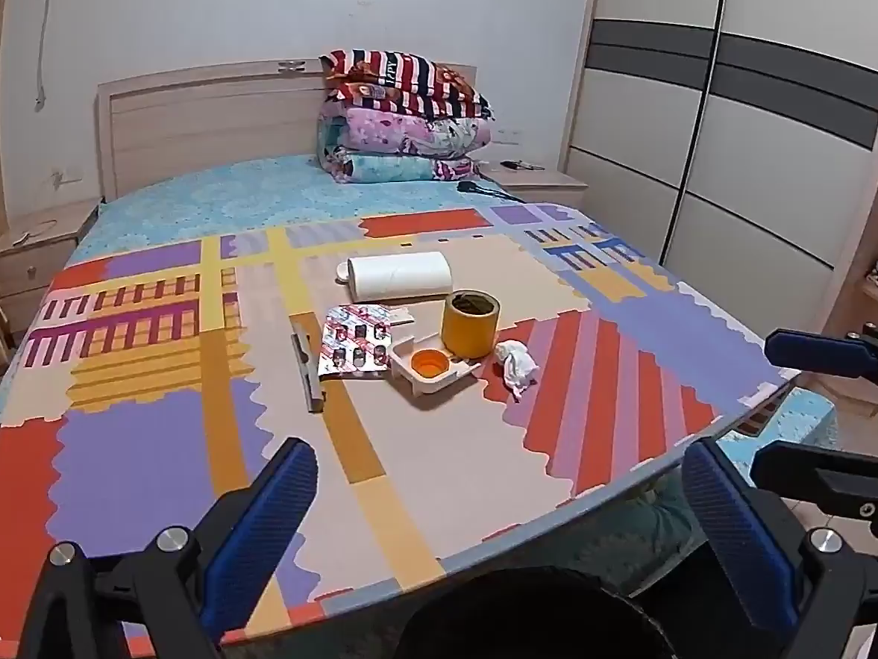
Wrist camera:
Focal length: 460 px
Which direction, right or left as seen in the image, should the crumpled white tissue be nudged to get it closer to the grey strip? left
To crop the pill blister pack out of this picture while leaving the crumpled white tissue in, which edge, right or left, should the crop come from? left
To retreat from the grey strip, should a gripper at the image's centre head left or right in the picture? right
